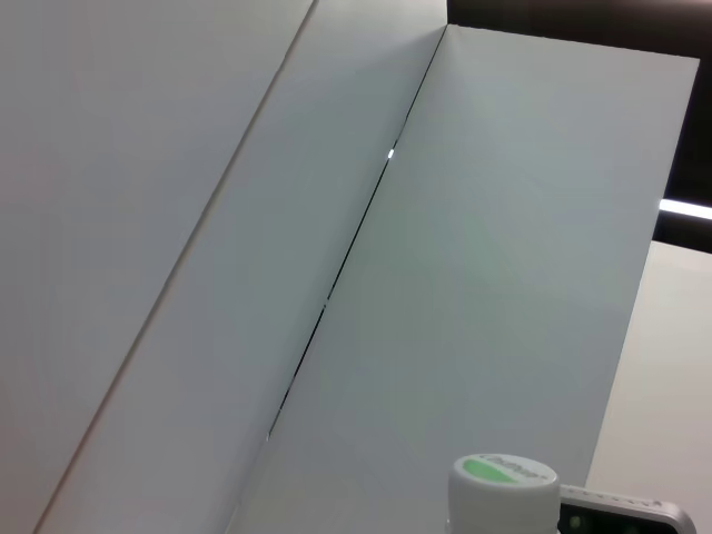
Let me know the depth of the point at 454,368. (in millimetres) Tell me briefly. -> The camera sees the point at 454,368 at a depth of 904 mm.
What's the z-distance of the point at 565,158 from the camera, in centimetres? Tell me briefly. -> The depth of the point at 565,158 is 100.1 cm.
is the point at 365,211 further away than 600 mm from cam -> yes
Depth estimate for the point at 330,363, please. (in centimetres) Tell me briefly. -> The distance from the camera to the point at 330,363 is 94.4 cm.
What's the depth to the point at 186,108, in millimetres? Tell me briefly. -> From where the picture was taken, the point at 186,108 is about 538 mm away.
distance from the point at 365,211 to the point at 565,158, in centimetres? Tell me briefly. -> The point at 565,158 lies at a distance from the point at 365,211 of about 30.4 cm.
